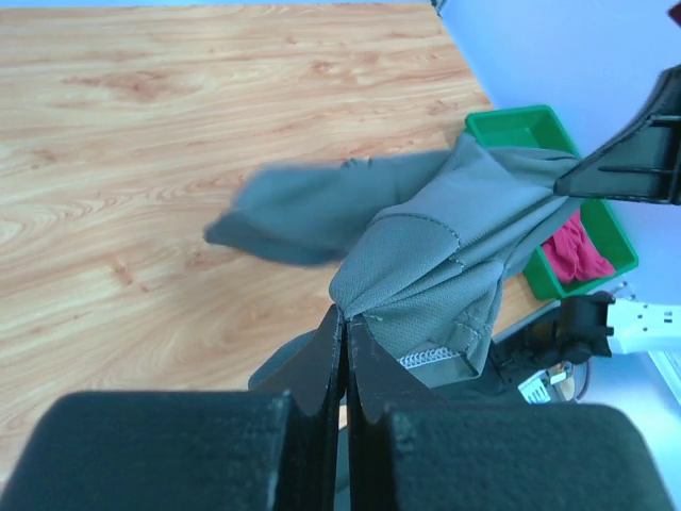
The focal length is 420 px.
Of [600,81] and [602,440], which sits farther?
[600,81]

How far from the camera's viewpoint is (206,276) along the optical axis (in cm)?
53.4

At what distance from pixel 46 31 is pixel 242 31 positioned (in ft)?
0.925

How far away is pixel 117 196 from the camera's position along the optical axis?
0.528m

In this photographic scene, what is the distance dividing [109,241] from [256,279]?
18.6 centimetres

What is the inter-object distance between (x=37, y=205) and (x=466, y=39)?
0.921 metres

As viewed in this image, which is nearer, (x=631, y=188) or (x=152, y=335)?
(x=631, y=188)

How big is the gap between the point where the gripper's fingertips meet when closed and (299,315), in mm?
422

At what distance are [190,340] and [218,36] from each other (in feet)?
1.640

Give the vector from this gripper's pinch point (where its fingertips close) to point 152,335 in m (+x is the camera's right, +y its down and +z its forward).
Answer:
(-0.229, 0.071, 0.337)

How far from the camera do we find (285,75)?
0.704 metres

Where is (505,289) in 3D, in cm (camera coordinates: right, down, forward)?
(27.4, 5.3, 71.8)

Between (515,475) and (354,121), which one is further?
(354,121)

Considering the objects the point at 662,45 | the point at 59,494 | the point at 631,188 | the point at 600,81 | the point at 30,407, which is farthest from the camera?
the point at 600,81

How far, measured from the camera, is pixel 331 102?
719 millimetres

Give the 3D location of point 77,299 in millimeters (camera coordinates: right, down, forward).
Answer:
(-309, 47, 470)

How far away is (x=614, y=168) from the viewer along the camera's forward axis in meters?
0.322

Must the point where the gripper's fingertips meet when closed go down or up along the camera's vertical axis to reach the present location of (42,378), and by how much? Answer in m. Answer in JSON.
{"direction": "down", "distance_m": 0.106}

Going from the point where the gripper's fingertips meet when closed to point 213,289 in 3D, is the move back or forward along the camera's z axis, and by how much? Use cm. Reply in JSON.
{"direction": "forward", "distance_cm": 38.2}

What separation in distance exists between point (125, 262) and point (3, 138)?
8.32 inches

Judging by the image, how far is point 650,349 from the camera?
20.98 inches

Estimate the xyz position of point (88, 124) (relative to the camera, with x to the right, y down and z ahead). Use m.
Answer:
(-0.345, -0.179, 0.547)

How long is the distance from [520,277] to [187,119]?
60.9 cm

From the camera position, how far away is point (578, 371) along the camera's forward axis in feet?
2.315

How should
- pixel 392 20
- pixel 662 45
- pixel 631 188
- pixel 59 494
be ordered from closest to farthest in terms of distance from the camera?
pixel 59 494
pixel 631 188
pixel 662 45
pixel 392 20

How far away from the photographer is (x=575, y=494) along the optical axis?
0.028m

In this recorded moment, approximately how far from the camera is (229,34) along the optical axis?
2.264 feet
